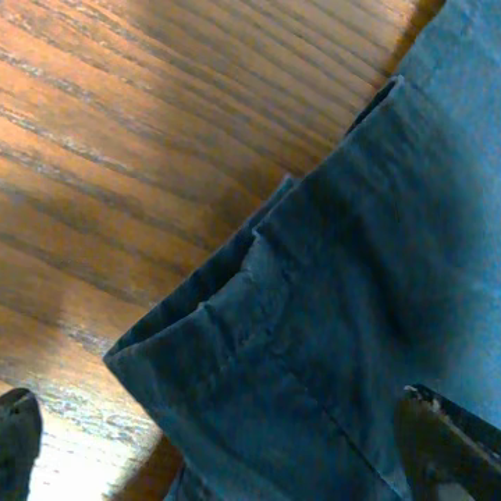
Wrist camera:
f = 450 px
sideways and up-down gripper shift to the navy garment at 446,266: right 2.9 in, up 0.2 in
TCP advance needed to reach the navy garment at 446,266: 2.2 in
